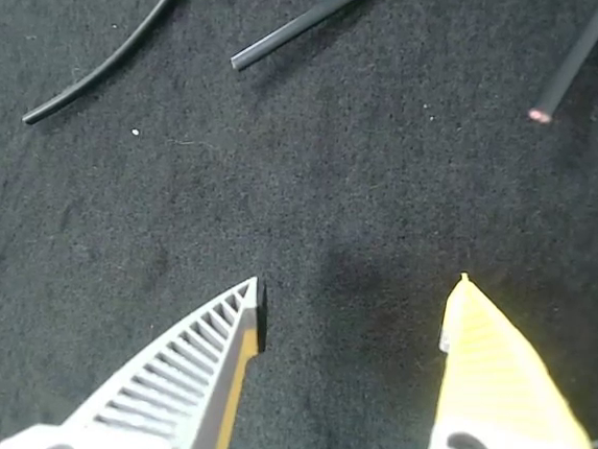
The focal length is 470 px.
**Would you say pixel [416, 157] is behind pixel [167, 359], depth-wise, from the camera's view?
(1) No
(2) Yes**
(2) Yes

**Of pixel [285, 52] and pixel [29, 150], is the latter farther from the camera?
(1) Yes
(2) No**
(1) Yes

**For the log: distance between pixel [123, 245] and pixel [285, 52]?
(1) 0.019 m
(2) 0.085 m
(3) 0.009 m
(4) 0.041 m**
(2) 0.085 m

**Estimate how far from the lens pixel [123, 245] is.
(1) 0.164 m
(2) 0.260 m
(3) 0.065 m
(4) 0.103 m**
(1) 0.164 m

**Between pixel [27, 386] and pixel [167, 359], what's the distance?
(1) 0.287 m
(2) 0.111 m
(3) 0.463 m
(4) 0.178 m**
(2) 0.111 m

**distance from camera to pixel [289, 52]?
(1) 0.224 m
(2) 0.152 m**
(2) 0.152 m

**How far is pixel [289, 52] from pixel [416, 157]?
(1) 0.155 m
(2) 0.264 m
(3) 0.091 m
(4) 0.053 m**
(4) 0.053 m

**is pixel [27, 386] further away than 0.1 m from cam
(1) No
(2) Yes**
(2) Yes

